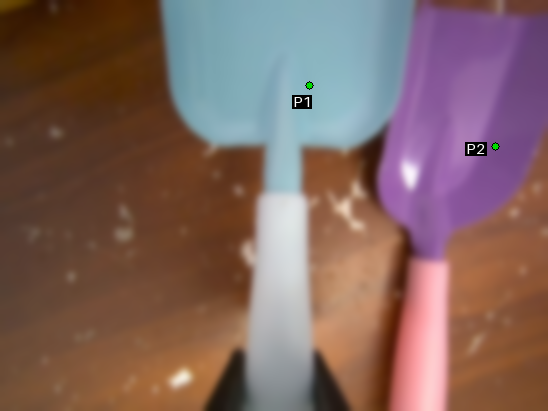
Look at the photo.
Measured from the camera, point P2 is 113 millimetres away.
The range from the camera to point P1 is 111 millimetres.
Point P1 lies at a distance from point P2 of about 94 millimetres.
